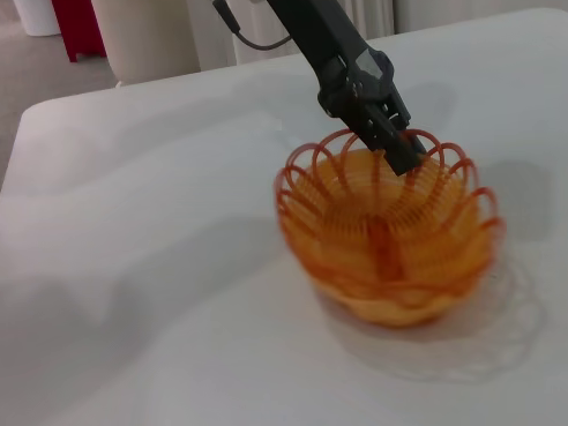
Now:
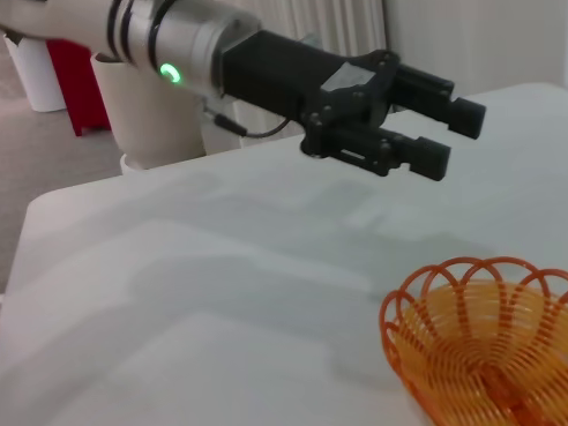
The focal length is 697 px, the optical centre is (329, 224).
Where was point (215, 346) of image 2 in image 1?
[210, 247]
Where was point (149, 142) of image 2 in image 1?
[145, 69]
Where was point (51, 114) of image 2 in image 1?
[45, 39]
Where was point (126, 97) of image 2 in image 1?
[122, 21]
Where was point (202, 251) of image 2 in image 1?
[198, 159]
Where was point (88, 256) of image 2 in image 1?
[83, 162]
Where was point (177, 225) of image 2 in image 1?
[173, 135]
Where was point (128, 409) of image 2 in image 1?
[124, 301]
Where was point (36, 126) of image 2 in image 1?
[29, 51]
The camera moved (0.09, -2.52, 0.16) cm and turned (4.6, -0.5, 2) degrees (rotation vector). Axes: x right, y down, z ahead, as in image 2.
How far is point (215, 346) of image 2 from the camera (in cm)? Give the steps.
Same point in image 1: (210, 247)
Lens distortion: small
Corrected for the turn = (210, 247) rotated by (-4.6, 0.5, -2) degrees = (217, 307)
Disparity in y = 307 − 346 = -39 px
Pixels from centre = 307 − 224 = 83 px
Depth = (focal length × move down − pixels from centre × move ahead) / disparity = (697 × (-2.52) − 83 × 0.16) / (-39) = (-1756.44 − 13.28) / (-39) = -1769.72 / (-39) = 45.4 cm
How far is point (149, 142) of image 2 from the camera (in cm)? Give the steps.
Same point in image 1: (145, 69)
Lens distortion: small
Corrected for the turn = (145, 69) rotated by (-4.6, 0.5, -2) degrees = (150, 133)
Disparity in y = 133 − 142 = -9 px, too small to triangulate
Depth by eye ≈ 205.2 cm
